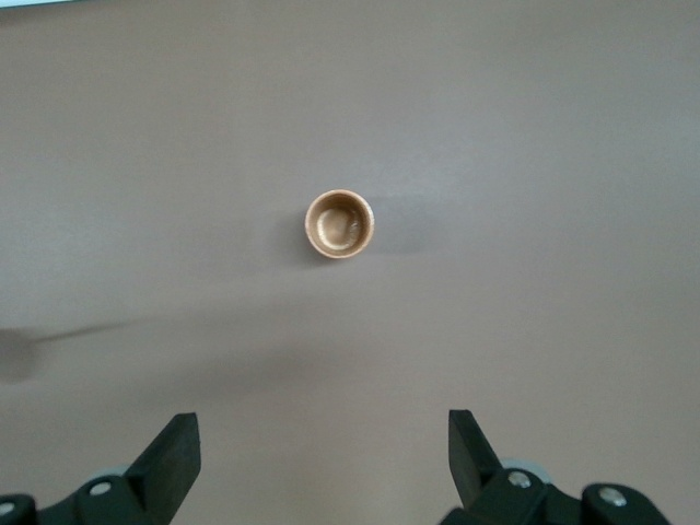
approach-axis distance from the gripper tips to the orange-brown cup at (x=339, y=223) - 44.4 centimetres
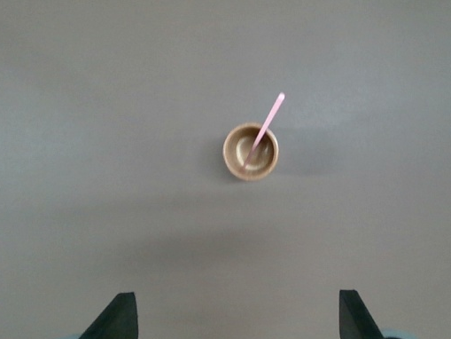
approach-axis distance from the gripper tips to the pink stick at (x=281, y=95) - 41.3 centimetres
